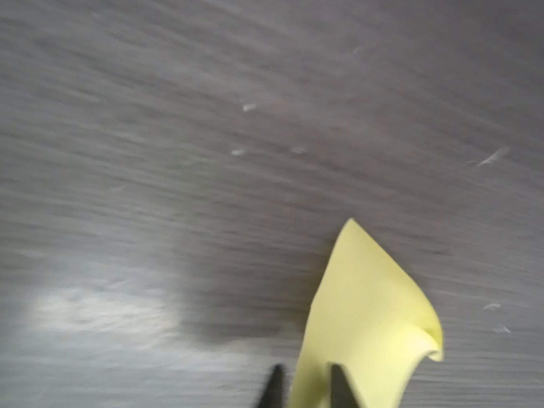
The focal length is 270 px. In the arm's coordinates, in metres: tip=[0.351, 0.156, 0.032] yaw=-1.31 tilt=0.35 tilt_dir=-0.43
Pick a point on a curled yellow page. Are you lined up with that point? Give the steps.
Curled yellow page: pixel (372, 328)
Going straight down, the gripper lands at: (313, 376)
Gap right in the picture: about 0.028 m
Gap up in the picture: about 0.006 m
Picture right, in the arm's axes = (cos(yaw), sin(yaw)) = (cos(-1.31), sin(-1.31)) = (0.258, -0.966)
Picture up, in the arm's axes = (-sin(yaw), cos(yaw)) = (0.966, 0.258)
Move = gap right * picture right + gap up * picture up = 0.028 * (0.258, -0.966) + 0.006 * (0.966, 0.258) = (0.013, -0.025) m
New position = tip + move = (0.351, 0.156) + (0.013, -0.025) = (0.364, 0.131) m
Length of the move = sqrt(0.013^2 + (-0.025)^2) = 0.028 m
Lined up (within 0.02 m)? 0.028 >= 0.02, so no
